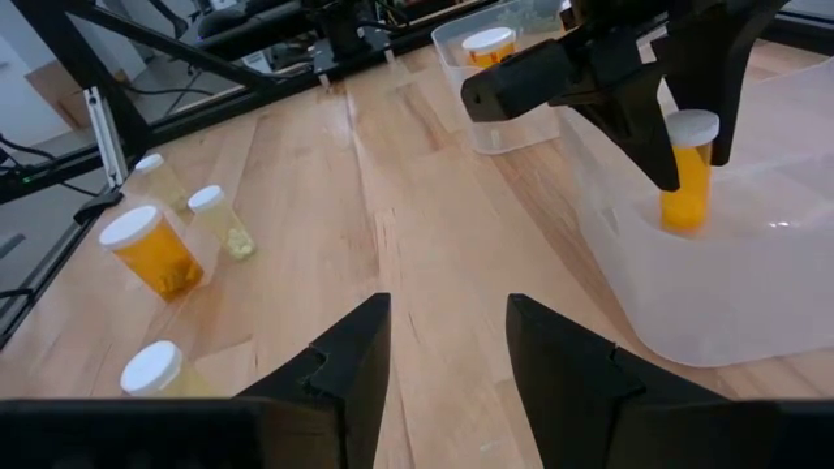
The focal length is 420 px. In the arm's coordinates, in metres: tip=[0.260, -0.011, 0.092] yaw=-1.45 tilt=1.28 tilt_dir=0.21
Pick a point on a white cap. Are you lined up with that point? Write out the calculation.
White cap: pixel (693, 127)
Going straight down, the gripper lands: below the picture
Offset right in the picture: about 0.119 m
Offset up in the picture: about 0.119 m
Picture right, in the arm's axes = (cos(yaw), sin(yaw)) = (cos(-1.45), sin(-1.45)) = (0.121, -0.993)
Picture up, in the arm's axes = (-sin(yaw), cos(yaw)) = (0.993, 0.121)
Move = offset right * picture right + offset up * picture up = 0.119 * (0.121, -0.993) + 0.119 * (0.993, 0.121) = (0.133, -0.104) m
New position = tip + move = (0.260, -0.011) + (0.133, -0.104) = (0.393, -0.115) m
Length of the move = sqrt(0.133^2 + (-0.104)^2) = 0.169 m
Lined up (within 0.02 m)? 0.169 >= 0.02, so no
